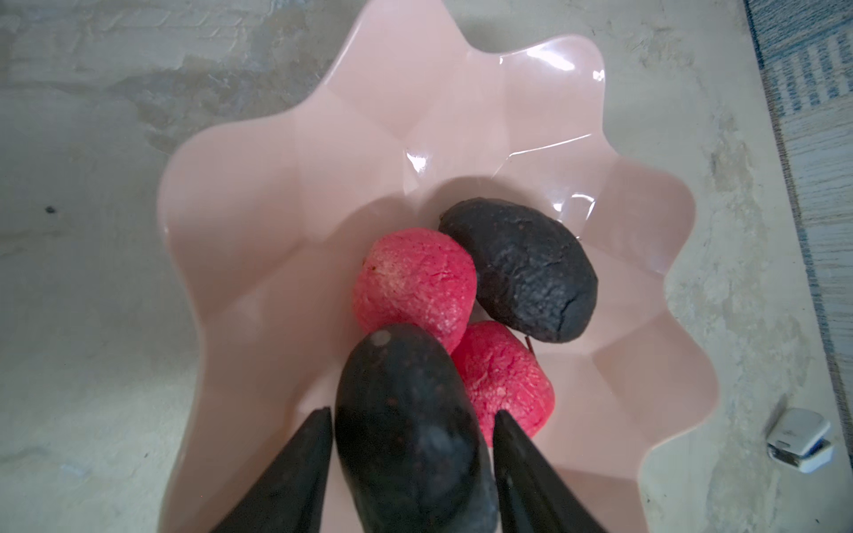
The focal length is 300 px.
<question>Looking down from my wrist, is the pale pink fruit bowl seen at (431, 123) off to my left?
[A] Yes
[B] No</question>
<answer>[B] No</answer>
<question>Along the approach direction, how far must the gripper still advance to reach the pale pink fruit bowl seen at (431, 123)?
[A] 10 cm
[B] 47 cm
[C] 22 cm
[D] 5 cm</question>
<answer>[A] 10 cm</answer>
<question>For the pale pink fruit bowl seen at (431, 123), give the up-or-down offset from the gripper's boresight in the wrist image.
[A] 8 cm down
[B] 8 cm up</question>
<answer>[B] 8 cm up</answer>
